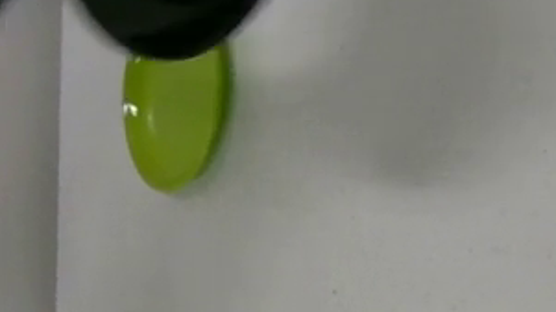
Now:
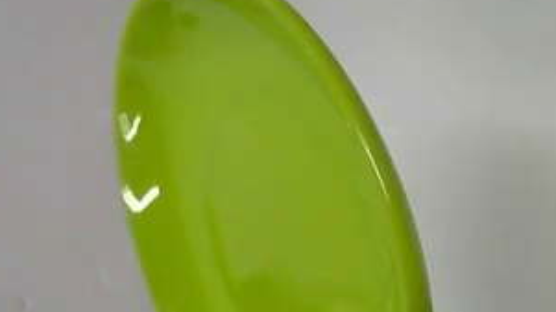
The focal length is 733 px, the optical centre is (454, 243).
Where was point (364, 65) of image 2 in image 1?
out of view
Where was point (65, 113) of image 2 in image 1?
out of view
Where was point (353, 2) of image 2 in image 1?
out of view
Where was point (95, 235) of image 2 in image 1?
out of view
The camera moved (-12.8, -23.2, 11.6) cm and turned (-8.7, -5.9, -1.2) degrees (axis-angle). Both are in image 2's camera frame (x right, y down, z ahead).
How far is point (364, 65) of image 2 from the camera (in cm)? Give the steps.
Match in image 1: out of view, so can't triangulate
Depth by eye ~ 46.1 cm
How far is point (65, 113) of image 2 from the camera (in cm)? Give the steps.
Match in image 1: out of view, so can't triangulate
Depth by eye ~ 56.9 cm
